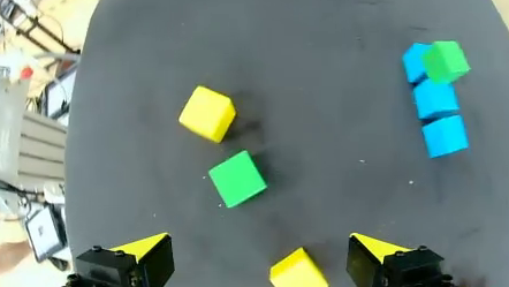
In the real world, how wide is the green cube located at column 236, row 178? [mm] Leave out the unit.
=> 30
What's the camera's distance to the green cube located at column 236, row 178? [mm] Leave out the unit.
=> 163
